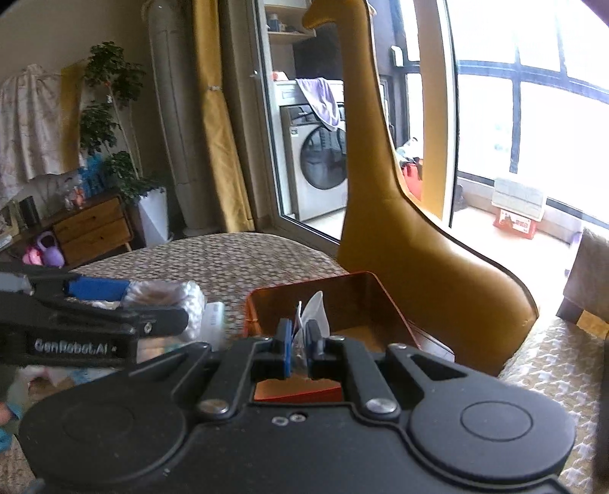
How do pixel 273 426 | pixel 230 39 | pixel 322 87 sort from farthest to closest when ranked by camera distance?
1. pixel 322 87
2. pixel 230 39
3. pixel 273 426

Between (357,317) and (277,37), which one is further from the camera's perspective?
(277,37)

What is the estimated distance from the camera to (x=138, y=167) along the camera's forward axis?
1637 millimetres

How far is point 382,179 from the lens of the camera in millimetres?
717

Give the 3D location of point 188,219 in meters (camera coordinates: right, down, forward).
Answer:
(-0.782, -0.278, 1.869)

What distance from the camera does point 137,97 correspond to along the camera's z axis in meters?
1.41

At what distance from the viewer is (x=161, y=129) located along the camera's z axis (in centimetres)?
160.7

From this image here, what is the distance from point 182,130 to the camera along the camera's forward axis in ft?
4.98

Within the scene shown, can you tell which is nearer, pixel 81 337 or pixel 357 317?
pixel 81 337

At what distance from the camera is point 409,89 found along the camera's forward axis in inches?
84.92

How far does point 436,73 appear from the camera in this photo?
2.067ft

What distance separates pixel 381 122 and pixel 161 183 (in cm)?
160.4

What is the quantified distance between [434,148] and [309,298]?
67.2cm

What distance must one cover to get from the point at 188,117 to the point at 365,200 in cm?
133.3

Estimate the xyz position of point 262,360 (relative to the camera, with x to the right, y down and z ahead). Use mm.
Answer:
(-13, 34, 92)

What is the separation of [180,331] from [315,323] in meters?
0.09

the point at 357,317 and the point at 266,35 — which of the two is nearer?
the point at 357,317

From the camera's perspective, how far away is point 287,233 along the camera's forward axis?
5.556 feet

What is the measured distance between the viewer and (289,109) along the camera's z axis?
159.8cm

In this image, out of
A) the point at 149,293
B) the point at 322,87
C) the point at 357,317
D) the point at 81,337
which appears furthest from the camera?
the point at 322,87

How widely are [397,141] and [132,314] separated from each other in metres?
2.74

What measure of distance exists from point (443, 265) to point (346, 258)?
13.94 inches

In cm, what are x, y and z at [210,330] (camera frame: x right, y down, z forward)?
(-12.7, 10.2, 38.3)
